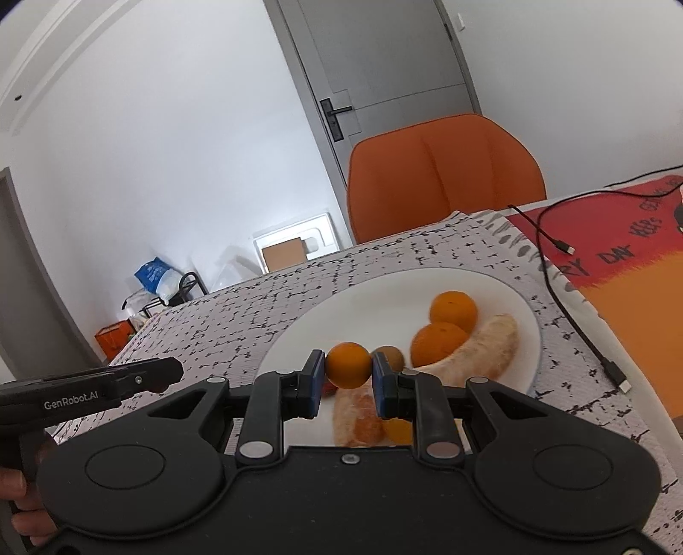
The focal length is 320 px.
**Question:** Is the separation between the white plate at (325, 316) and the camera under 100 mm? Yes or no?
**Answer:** no

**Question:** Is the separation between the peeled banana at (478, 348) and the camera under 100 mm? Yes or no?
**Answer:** no

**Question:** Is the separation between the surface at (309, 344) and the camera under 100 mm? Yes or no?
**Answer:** no

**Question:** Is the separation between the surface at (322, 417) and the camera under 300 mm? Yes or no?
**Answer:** yes

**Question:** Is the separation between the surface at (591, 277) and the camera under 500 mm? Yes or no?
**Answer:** yes

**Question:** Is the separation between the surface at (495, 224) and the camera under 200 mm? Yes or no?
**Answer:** no

